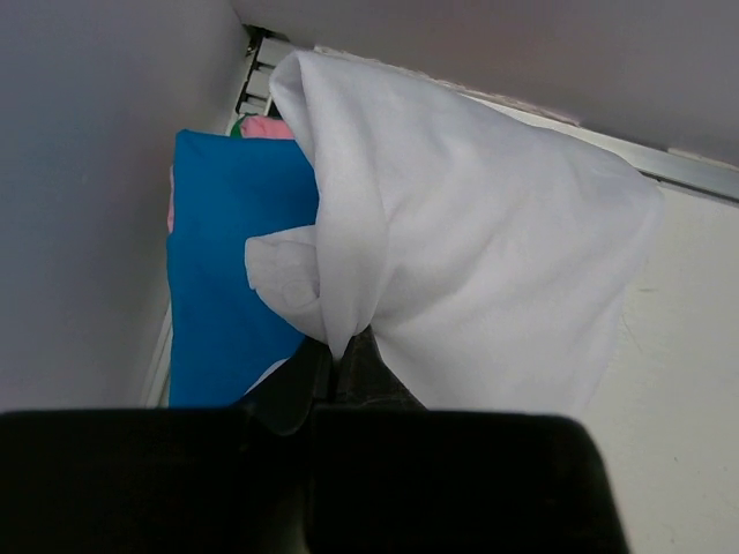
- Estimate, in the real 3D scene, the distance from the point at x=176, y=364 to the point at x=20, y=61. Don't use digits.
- Seventeen centimetres
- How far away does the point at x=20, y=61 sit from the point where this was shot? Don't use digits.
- Twenty centimetres
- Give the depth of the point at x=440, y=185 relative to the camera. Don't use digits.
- Fifteen centimetres
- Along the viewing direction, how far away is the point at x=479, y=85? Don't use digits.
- Thirty-seven centimetres
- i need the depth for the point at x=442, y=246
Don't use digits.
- Fifteen centimetres
